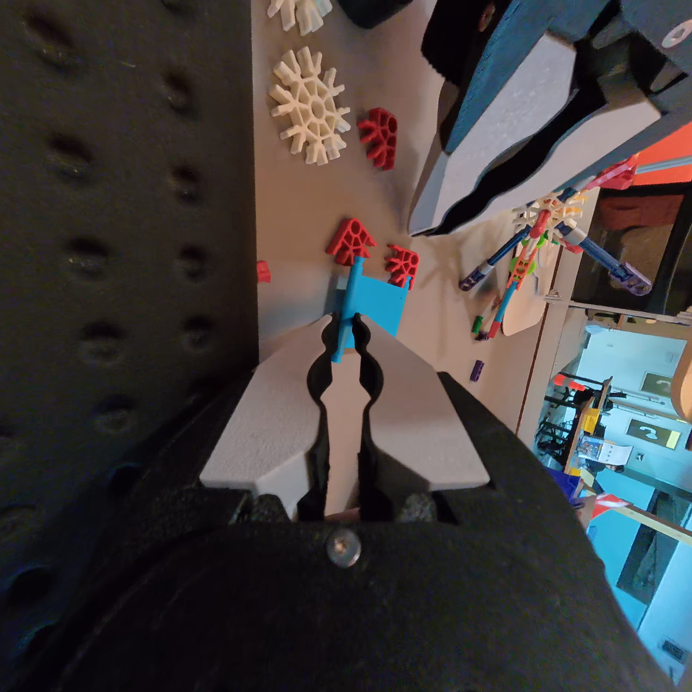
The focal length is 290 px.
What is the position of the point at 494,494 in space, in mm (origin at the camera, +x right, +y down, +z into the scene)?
(31, 31, 62)

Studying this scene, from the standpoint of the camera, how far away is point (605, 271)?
117.1 centimetres

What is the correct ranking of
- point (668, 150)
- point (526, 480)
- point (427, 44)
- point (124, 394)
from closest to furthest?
1. point (526, 480)
2. point (124, 394)
3. point (427, 44)
4. point (668, 150)

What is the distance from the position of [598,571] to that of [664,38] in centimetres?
13.4

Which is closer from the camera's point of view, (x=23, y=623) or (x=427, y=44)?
(x=23, y=623)

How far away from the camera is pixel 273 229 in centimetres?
12.7

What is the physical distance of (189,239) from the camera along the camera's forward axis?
3.51 inches

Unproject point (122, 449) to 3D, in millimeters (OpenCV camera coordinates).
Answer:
(-68, 31, 90)

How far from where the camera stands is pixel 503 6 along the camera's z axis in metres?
0.076

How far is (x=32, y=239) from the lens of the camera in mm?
67

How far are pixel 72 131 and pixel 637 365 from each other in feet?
22.492

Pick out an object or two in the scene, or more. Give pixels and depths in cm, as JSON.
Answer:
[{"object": "red connectors", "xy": [351, 242], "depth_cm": 15.1}]

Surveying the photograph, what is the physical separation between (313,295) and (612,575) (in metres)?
7.597

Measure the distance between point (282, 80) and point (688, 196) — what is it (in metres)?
1.371

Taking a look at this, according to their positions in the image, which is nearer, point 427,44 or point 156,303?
point 156,303

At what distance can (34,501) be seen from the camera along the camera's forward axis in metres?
0.078

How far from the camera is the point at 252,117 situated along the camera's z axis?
95 mm

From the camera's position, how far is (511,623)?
0.138ft
